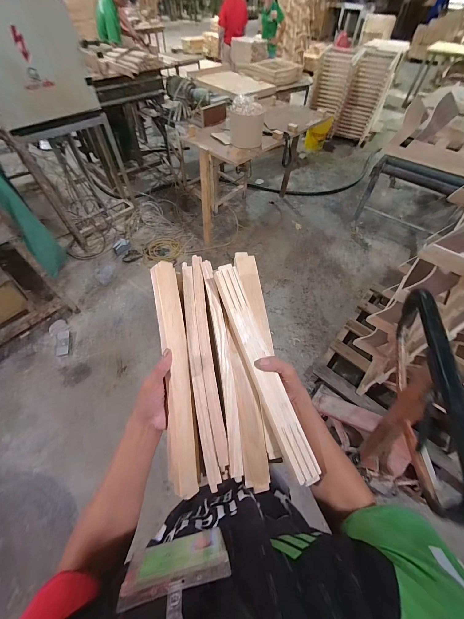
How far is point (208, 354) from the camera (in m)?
0.444
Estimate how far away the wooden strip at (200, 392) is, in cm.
43.9
